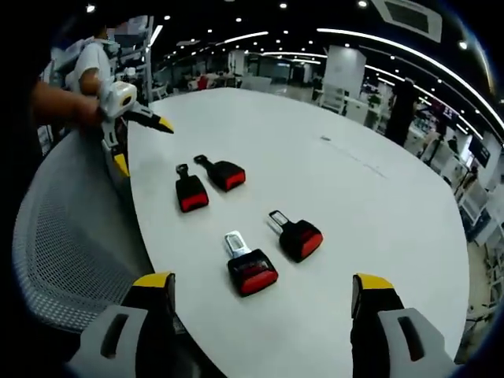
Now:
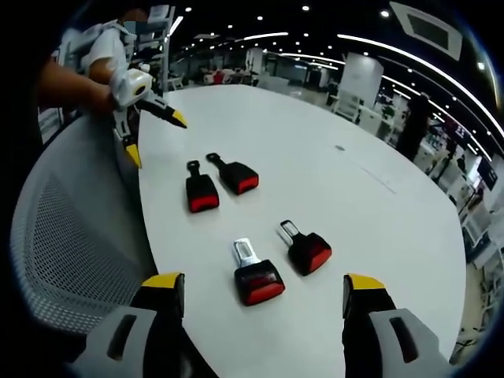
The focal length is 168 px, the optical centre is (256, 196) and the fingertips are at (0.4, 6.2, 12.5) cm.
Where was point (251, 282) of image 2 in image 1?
[244, 271]
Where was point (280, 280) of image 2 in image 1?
[272, 268]
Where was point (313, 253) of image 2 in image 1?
[304, 239]
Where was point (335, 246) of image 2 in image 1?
[326, 232]
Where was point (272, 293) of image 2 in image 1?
[266, 281]
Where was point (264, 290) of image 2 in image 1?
[257, 279]
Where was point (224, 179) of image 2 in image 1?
[212, 178]
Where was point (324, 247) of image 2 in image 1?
[315, 233]
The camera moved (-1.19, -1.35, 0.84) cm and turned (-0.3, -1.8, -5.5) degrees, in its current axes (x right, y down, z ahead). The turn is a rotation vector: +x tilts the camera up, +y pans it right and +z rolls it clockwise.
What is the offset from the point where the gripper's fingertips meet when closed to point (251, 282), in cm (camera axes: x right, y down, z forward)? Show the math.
In image 1: (244, 271)
Lens distortion: too large to triangulate
Depth by eye ≈ 17.4 cm
Right of the camera ≈ -0.6 cm
Down from the camera ≈ 9.8 cm
Offset = (right, down, depth) − fingertips = (-0.6, 9.8, 17.4) − (0.4, 6.2, 12.5) = (-1.0, 3.6, 4.9) cm
Would closing now pinch that exact spot? no
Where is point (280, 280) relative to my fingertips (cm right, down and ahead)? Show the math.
In image 1: (272, 268)
Lens distortion: too large to triangulate
Depth by eye ≈ 18.2 cm
Right of the camera ≈ 2.9 cm
Down from the camera ≈ 10.2 cm
Offset = (right, down, depth) − fingertips = (2.9, 10.2, 18.2) − (0.4, 6.2, 12.5) = (2.5, 4.0, 5.7) cm
Would closing now pinch that exact spot? no
